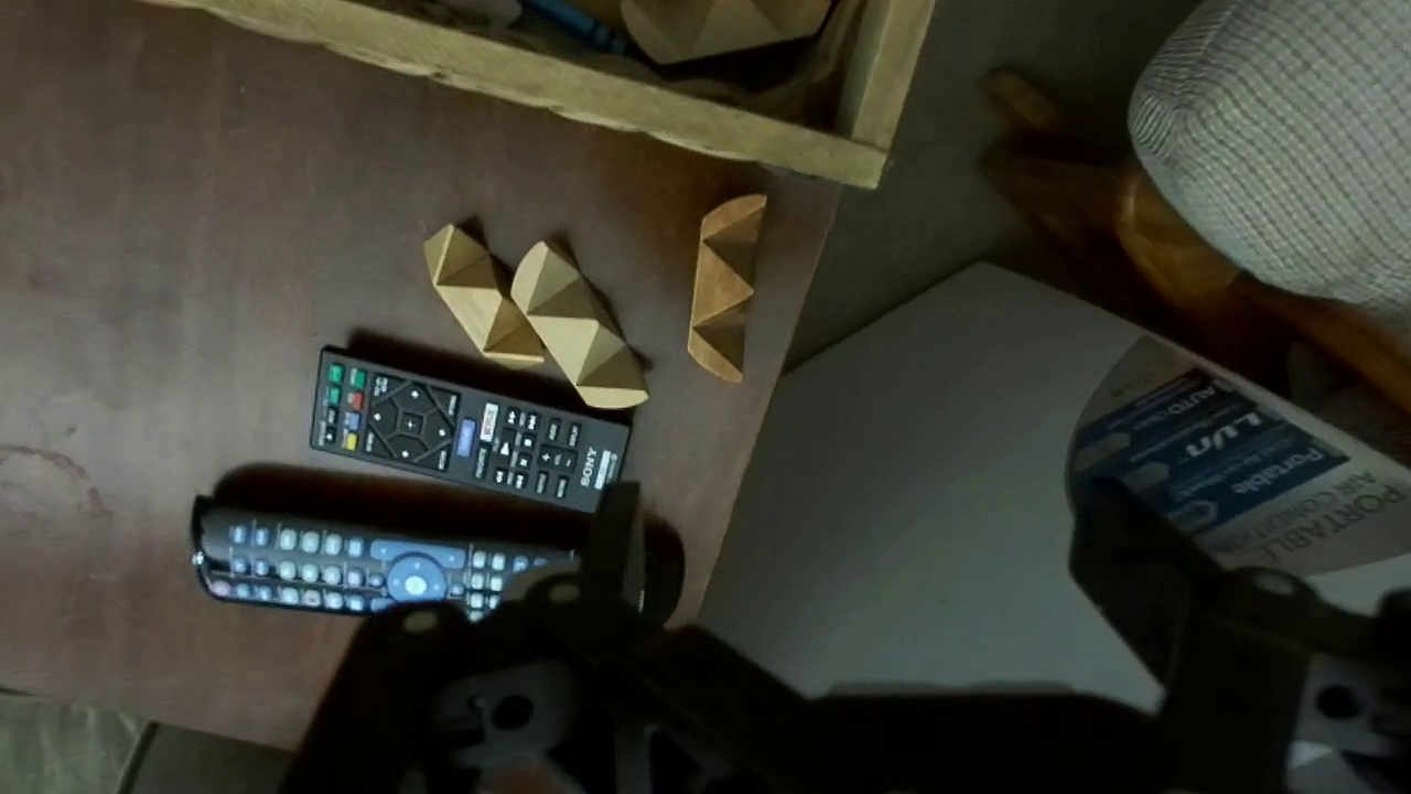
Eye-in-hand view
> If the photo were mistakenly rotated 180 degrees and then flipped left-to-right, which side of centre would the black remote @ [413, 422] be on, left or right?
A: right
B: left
B
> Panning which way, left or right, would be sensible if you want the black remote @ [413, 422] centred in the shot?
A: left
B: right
A
